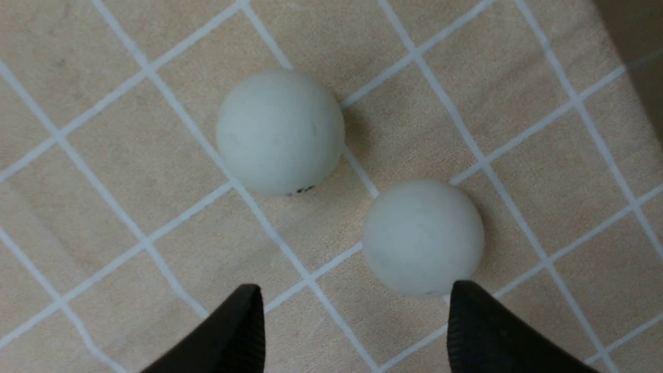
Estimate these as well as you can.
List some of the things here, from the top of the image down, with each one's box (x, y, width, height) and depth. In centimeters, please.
white ball: [217, 69, 127, 126]; 12.9 cm
white ball: [362, 179, 122, 119]; 14.0 cm

